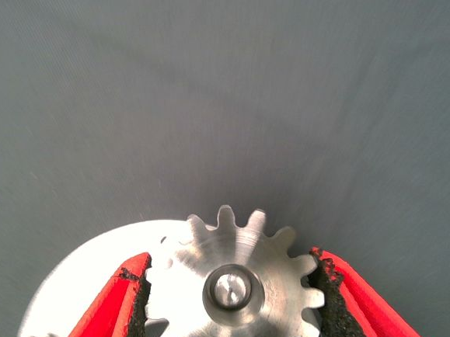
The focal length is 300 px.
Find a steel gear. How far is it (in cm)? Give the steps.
Pixel: (229, 294)
Edges: (151, 289), (315, 289)
Size in pixels = 315 − 151 = 164 px
Real size ≈ 4.4 cm
Distance from the camera = focal length × real size / size in pixels = 300 × 4.4 / 164 = 8.0 cm
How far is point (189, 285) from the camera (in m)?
0.079
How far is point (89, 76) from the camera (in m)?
0.140
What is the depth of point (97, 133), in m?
0.140
